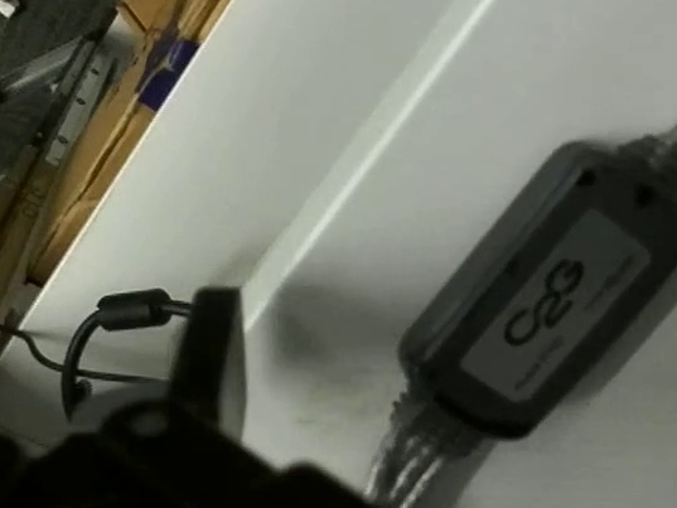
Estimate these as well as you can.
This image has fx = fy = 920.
[INFO] proximity winner the spot at pixel (421, 298) vs the spot at pixel (83, 298): the spot at pixel (421, 298)
[INFO] range to the spot at pixel (555, 260): 14.9 cm
[INFO] the spot at pixel (416, 328) camera range: 15.7 cm
[INFO] foreground pick, the spot at pixel (87, 197) vs the spot at pixel (661, 82): the spot at pixel (661, 82)
